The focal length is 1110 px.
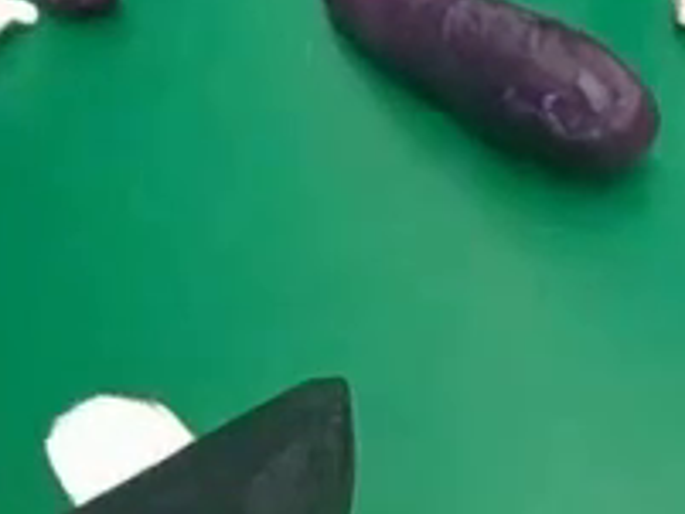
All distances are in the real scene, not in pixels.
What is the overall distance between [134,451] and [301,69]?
0.567 feet

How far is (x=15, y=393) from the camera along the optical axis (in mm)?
345

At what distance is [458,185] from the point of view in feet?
1.19

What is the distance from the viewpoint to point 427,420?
12.14 inches

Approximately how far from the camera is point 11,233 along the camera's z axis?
1.278 ft

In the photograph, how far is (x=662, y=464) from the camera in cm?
28.2

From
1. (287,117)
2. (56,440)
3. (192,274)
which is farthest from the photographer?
(287,117)

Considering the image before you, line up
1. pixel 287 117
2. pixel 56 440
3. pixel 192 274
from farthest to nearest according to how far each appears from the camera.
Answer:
1. pixel 287 117
2. pixel 192 274
3. pixel 56 440

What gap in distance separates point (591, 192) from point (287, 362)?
0.11 meters

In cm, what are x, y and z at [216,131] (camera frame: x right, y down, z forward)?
(-4.1, -4.4, 40.3)

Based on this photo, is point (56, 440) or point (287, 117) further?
point (287, 117)

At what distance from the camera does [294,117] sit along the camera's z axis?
0.40m

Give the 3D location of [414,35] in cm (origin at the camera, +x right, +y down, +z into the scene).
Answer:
(2.6, -7.5, 37.8)

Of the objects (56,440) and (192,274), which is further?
(192,274)

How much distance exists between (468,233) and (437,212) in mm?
14

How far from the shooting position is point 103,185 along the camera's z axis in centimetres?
39.7

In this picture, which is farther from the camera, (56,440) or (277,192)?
(277,192)

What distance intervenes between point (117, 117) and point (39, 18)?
7.6cm

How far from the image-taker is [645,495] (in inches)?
10.98

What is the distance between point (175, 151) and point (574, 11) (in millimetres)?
154

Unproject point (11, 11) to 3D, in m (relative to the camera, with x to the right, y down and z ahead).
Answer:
(-0.122, -0.094, 0.457)

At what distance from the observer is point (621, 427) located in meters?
0.29

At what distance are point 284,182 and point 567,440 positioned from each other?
0.453ft
